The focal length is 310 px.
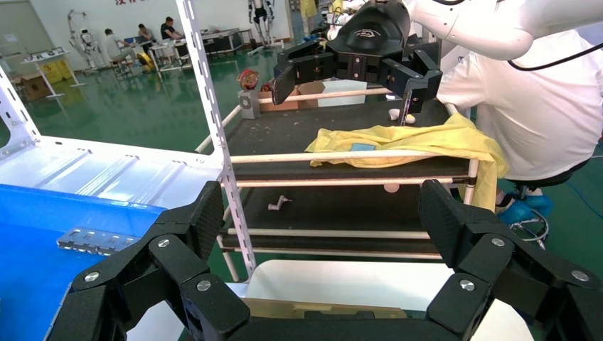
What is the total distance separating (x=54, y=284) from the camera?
1.375 feet

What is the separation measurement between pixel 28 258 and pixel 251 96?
55.13 inches

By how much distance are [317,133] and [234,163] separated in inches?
17.56

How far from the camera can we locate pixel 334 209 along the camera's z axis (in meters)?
1.674

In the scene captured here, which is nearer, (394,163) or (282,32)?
(394,163)

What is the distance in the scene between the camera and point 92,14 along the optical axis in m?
5.846

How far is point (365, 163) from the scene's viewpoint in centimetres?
119.1

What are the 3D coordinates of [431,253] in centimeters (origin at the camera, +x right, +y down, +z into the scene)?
(61.7, 37.6, 146.6)

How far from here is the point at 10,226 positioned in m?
0.505

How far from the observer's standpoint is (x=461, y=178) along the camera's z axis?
1221mm

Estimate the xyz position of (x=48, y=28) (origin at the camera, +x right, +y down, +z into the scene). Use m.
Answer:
(-4.877, -2.819, 5.902)

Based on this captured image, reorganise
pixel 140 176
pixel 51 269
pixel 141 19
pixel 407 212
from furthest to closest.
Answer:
pixel 141 19
pixel 407 212
pixel 140 176
pixel 51 269

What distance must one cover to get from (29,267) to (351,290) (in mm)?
617

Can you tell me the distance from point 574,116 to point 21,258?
160.7 cm

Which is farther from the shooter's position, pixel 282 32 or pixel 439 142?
pixel 282 32

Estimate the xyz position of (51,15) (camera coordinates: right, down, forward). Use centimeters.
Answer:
(-473.8, -301.2, 580.2)

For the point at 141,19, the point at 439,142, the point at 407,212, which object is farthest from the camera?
the point at 141,19

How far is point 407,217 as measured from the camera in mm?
1599

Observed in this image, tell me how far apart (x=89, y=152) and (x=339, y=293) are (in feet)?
2.233

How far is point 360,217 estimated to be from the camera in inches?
63.68

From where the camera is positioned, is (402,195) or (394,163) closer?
(394,163)

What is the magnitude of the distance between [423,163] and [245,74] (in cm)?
108.4

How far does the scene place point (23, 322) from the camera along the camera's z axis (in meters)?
0.374
